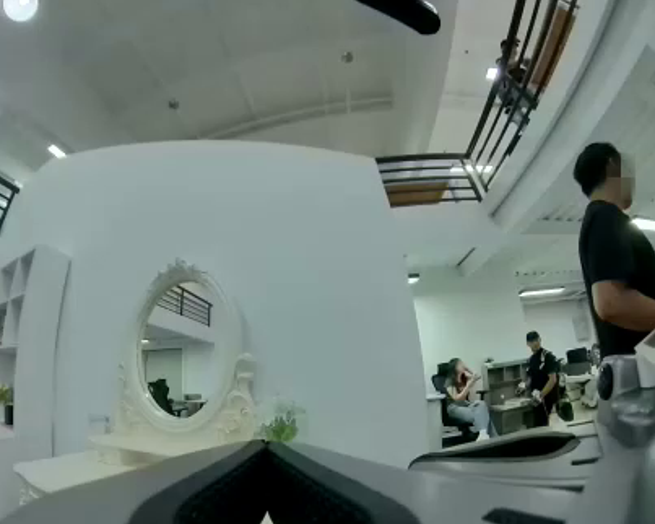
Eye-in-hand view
From the camera's point of view, is the point at x=452, y=336 or the point at x=56, y=410 farther away? Tell me briefly.
The farther one is the point at x=452, y=336.

Can you tell how far the point at x=90, y=461 is from the camera? Tell me briefly.
Approximately 44 centimetres.

closer one? the point at x=153, y=314 / the point at x=229, y=373
Tell me briefly.
The point at x=229, y=373 is nearer.

Say the depth of the point at x=314, y=253. Tell me briefly.
Estimated at 98 centimetres.

What is the distance between the point at x=90, y=461 and the point at x=229, y=373, measured point to point? Tell me briefly.
Close to 70 centimetres.

Judging from the image, how far is the point at x=153, y=314 from the point at x=168, y=300? Tell me briefly.
10 centimetres

